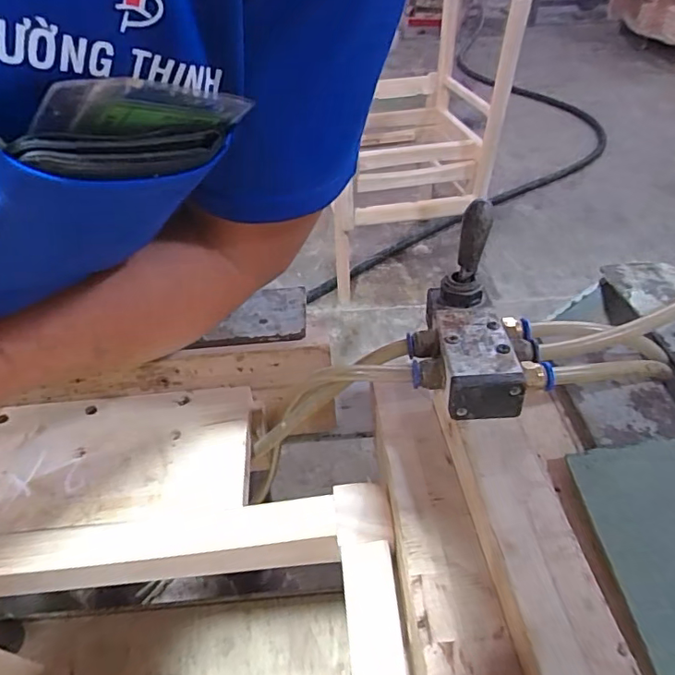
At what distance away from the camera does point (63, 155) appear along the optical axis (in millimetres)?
165

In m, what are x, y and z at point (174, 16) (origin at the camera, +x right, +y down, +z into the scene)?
(-0.054, -0.105, 0.175)

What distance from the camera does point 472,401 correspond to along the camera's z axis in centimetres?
28.1

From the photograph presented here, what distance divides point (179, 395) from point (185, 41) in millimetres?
284

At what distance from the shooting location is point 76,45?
6.44 inches

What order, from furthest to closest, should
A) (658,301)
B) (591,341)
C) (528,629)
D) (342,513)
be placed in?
1. (658,301)
2. (591,341)
3. (342,513)
4. (528,629)

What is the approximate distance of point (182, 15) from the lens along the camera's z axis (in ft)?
0.581

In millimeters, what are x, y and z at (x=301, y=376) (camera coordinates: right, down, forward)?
(-29, 31, 419)

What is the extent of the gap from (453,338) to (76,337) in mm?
213

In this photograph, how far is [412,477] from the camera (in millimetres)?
304

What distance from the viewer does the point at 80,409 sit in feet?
1.338

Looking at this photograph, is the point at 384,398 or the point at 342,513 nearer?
the point at 342,513

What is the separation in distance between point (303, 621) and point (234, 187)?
0.585 meters

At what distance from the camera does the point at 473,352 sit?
299 millimetres

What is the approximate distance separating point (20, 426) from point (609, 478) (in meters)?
0.407

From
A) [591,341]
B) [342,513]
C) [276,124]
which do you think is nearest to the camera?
[276,124]

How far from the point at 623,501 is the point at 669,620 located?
5.9 centimetres

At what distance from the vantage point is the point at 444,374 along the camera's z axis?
300mm

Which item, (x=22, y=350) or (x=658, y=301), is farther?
(x=658, y=301)

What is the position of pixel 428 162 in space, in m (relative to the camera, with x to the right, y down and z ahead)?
(0.276, -0.525, 1.593)

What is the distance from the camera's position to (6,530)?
0.333 metres

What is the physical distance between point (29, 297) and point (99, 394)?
161 mm

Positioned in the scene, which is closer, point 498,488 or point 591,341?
point 498,488
